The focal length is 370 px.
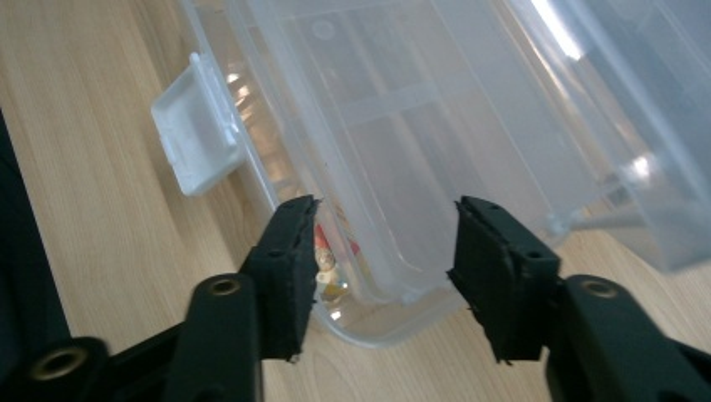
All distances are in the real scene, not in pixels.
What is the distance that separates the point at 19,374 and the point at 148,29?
1.108 ft

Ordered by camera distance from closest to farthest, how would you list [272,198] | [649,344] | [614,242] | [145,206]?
[649,344] < [272,198] < [145,206] < [614,242]

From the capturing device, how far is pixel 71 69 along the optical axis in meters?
0.282

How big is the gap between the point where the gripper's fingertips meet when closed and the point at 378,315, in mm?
191

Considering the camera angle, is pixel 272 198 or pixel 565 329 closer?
pixel 565 329

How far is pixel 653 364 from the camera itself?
0.158ft

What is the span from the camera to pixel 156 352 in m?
0.062

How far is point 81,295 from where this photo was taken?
23.4 centimetres

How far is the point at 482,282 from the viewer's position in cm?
8.0

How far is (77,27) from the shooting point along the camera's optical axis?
0.967ft

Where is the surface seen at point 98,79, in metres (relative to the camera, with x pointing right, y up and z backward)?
(-0.202, 0.096, -0.285)

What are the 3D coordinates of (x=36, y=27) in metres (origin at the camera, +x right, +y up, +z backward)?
(-0.250, 0.136, -0.285)

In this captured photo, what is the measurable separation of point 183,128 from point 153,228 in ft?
0.271

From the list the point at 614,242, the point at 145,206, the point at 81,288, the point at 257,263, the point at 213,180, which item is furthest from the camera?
the point at 614,242

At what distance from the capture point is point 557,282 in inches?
2.65

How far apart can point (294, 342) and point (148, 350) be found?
2.8cm

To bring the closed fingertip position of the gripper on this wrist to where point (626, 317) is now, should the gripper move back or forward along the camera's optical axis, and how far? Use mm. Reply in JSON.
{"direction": "back", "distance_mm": 56}

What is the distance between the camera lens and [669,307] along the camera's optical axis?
0.371m

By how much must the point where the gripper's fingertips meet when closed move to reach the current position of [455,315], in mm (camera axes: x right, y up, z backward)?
(75, -90, -191)

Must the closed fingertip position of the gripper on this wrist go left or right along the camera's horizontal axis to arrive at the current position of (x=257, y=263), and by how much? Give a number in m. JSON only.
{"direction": "left", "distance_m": 0.028}

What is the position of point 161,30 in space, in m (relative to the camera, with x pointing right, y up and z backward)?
(-0.168, 0.148, -0.315)

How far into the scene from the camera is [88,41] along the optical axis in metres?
0.294

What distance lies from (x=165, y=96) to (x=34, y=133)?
0.373 feet

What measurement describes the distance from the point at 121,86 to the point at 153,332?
193 mm

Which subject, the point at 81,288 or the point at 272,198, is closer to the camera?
the point at 272,198

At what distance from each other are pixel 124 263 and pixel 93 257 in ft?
0.066

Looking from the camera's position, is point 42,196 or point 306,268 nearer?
point 306,268
